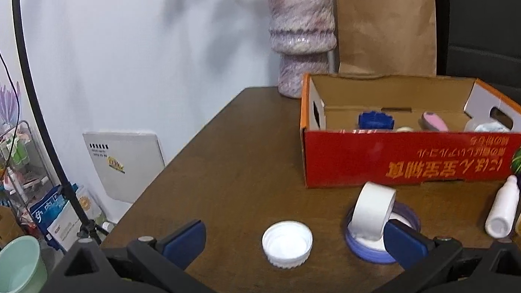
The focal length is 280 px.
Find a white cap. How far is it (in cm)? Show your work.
Pixel: (286, 244)
Edges: (261, 244), (312, 244)
Apparent size = 312 - 261 = 51 px
Actual size ≈ 4.1 cm
Depth = focal length * actual size / apparent size = 280 * 4.1 / 51 = 22.5 cm
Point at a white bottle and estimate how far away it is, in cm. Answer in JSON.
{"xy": [503, 212], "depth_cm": 20.7}
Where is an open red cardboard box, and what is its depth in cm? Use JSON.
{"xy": [424, 162], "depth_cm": 27.9}
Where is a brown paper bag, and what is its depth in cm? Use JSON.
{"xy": [387, 23], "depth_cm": 49.3}
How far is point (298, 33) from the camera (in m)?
0.479
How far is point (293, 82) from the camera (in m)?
0.547
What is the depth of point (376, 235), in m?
0.215
